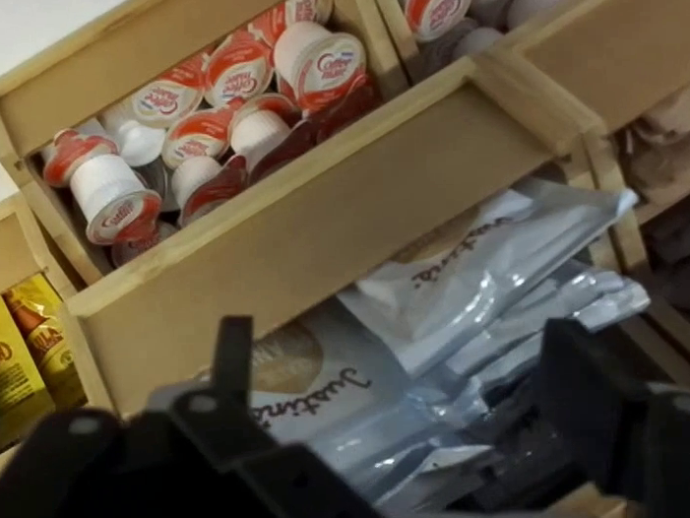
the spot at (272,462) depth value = 3.8 in.
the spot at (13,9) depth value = 11.1 in.
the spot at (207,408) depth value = 4.6 in.
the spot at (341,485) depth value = 3.6 in.
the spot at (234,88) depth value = 12.9 in.
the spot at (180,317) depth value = 8.5 in.
